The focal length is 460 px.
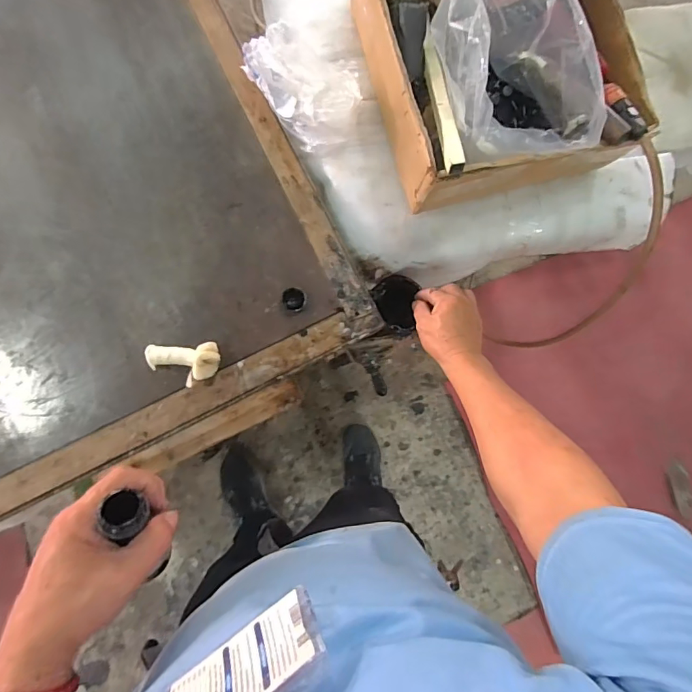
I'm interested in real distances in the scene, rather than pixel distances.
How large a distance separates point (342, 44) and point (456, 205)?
26.8 centimetres

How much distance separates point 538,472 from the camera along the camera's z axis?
38.4 cm

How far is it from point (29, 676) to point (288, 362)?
1.167 ft

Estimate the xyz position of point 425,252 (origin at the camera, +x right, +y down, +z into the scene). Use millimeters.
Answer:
(111, -129, 622)

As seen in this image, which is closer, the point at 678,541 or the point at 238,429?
the point at 678,541

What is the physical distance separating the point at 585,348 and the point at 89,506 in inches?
53.52

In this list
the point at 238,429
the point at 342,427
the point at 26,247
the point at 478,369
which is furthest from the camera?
the point at 342,427

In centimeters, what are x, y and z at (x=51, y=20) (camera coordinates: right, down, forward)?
(-38.2, -42.5, 60.2)

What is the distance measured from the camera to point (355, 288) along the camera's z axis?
1.938ft

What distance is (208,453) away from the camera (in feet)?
2.874

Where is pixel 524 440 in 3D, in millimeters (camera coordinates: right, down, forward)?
(163, 86, 412)

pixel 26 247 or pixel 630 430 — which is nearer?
pixel 26 247

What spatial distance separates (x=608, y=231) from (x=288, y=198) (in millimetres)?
468

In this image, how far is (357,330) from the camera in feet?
1.940

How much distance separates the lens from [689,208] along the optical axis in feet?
4.485

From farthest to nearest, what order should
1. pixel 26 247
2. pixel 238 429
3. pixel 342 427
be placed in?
pixel 342 427 > pixel 238 429 > pixel 26 247

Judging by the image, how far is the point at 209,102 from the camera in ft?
1.963

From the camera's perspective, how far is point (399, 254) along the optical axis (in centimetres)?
61.5

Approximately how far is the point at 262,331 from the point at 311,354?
0.068 meters

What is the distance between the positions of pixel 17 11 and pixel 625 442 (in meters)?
1.641

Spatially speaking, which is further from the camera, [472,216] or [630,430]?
[630,430]

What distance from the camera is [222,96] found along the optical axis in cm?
59.7

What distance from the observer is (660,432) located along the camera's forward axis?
51.17 inches
